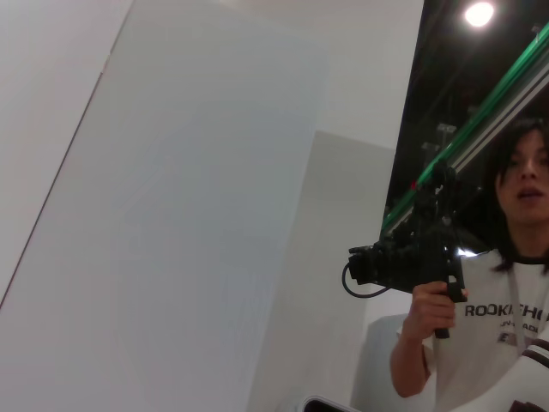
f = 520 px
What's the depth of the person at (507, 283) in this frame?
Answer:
~105.1 cm
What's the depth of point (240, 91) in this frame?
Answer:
~90.3 cm
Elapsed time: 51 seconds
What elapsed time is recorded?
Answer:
The recorded elapsed time is 51 seconds.
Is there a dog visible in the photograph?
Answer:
No, there is no dog visible in the photograph.
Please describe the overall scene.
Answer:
The scene is an indoor space viewed at a tilt, with large pale panels filling the left and centre. At the right, a person with dark hair, wearing a light-coloured top with dark lettering, holds black camera equipment. Behind the person is a dark ceiling area with a bright light and a green diagonal strip.
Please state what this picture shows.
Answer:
The picture shows a person holding black camera equipment beside large pale panels in an indoor space.
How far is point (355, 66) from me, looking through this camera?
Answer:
~216.3 cm
